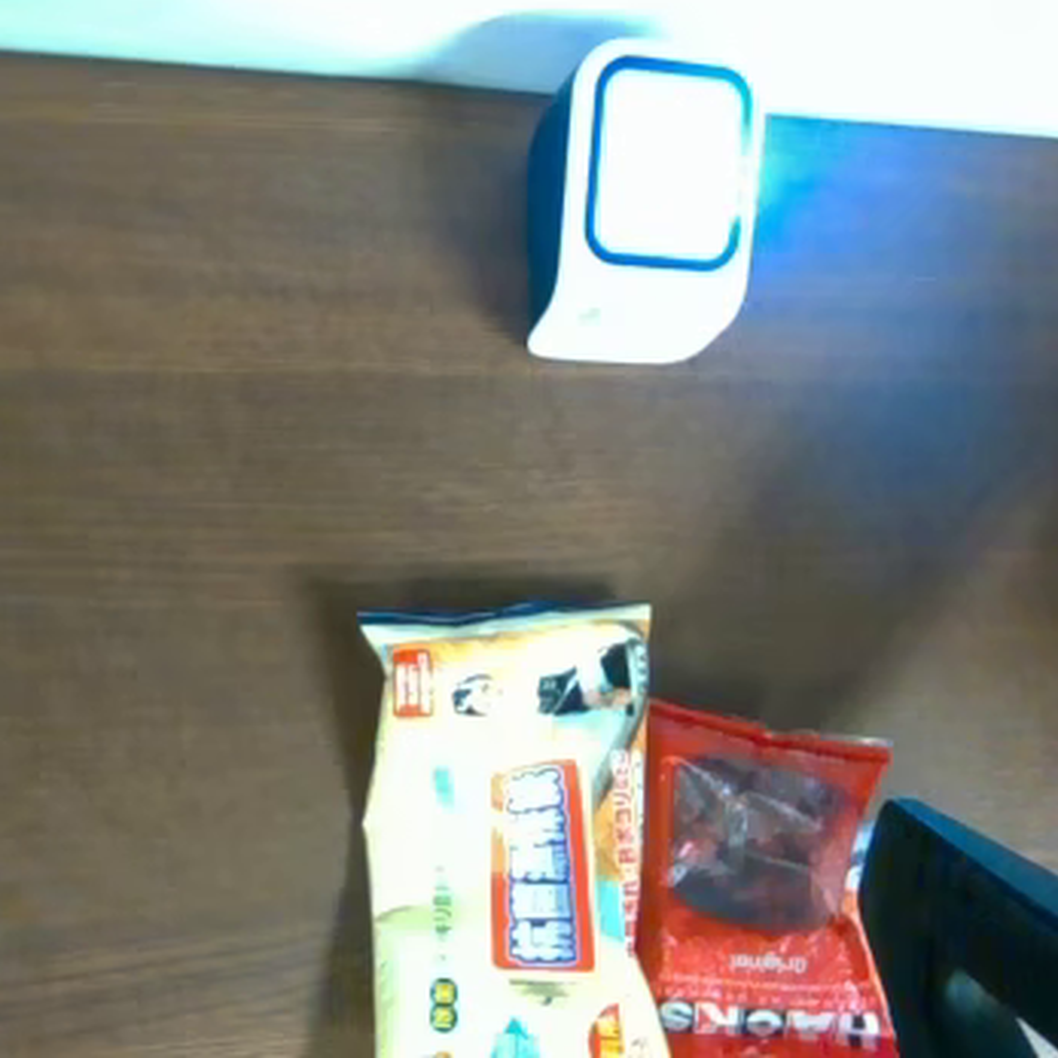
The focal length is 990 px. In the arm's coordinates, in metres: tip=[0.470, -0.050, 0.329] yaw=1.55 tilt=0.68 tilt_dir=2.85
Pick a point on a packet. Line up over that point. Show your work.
Packet: at (507, 797)
Spot straight below the gripper: (213, 737)
Offset right in the image ≈ 0.121 m
Offset up in the image ≈ -0.023 m
Image right, in the arm's axes = (cos(yaw), sin(yaw)) = (cos(1.55), sin(1.55)) = (0.021, 1.000)
Image up, in the arm's axes = (-sin(yaw), cos(yaw)) = (-1.000, 0.021)
Move = offset right × image right + offset up × image up = 0.121 × (0.021, 1.000) + (-0.023) × (-1.000, 0.021) = (0.026, 0.121) m
New position = tip + move = (0.470, -0.050) + (0.026, 0.121) = (0.496, 0.071) m
Length of the move = √(0.026² + 0.121²) = 0.124 m
Lined up before the move (within 0.02 m)? 0.124 ≥ 0.02, so no
